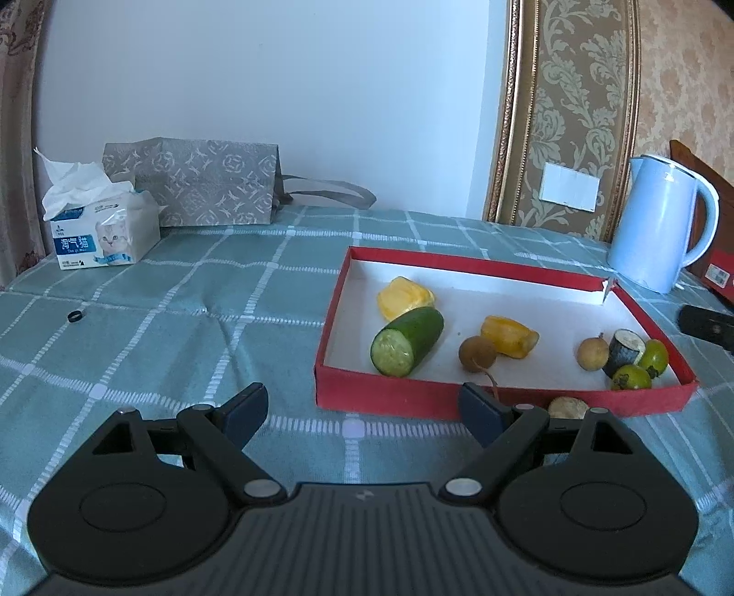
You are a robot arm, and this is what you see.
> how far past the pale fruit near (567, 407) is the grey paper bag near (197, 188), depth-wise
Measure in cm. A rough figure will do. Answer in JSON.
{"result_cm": 26}
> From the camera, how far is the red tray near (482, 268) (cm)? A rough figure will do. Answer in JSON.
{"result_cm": 34}
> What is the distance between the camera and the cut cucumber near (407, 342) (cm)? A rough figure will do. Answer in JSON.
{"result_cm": 21}
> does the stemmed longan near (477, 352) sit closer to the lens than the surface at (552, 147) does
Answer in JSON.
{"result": true}
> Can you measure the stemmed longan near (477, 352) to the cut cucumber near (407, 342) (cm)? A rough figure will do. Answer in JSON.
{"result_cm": 5}
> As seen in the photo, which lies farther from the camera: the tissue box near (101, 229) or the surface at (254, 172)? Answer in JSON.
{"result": "surface at (254, 172)"}
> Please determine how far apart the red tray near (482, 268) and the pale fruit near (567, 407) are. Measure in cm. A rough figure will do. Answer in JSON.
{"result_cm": 20}
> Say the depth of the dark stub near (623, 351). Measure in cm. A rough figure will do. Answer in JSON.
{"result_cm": 22}
